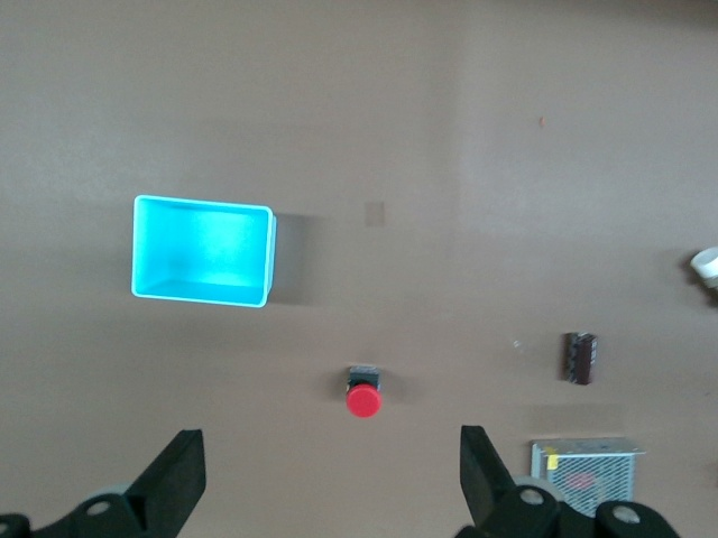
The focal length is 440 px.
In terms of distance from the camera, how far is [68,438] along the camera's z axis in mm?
559

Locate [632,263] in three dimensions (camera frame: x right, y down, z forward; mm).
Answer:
(344, -13, 550)

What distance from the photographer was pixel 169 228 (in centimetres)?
52.7

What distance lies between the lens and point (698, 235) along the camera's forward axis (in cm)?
54.8

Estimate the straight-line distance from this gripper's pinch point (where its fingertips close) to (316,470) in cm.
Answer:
45.9

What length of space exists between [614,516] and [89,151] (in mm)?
601

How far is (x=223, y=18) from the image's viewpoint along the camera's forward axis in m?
0.499

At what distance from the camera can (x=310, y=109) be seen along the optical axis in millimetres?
515

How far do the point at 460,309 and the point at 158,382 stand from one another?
0.396 m

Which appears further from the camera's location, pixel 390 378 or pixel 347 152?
pixel 390 378

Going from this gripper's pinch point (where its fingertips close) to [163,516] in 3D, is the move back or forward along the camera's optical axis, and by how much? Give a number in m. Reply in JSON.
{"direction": "back", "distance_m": 0.046}

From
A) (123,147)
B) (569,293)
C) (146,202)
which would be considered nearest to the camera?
(146,202)

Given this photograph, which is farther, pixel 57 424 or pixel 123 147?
pixel 57 424

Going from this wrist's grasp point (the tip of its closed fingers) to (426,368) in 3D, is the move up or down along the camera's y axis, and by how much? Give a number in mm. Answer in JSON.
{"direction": "down", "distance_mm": 60}

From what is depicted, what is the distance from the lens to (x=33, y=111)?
19.94 inches

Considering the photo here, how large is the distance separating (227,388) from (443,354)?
0.923 ft

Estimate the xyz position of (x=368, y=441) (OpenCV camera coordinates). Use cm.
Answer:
(0.8, 22.0, 57.2)

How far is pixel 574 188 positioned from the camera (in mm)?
536

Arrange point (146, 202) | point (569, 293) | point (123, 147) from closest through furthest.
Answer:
point (146, 202) < point (123, 147) < point (569, 293)

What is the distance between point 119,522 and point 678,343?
0.664m

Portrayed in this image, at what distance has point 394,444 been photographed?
573 mm

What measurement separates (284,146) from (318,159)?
0.141 feet

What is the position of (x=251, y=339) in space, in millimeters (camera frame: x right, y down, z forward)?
(-140, 82, 550)

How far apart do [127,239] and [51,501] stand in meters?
0.367

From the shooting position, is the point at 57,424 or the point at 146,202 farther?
the point at 57,424

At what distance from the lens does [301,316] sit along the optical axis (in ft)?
1.797

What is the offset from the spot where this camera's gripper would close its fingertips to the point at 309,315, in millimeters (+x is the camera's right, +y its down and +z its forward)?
(-57, -10, 383)
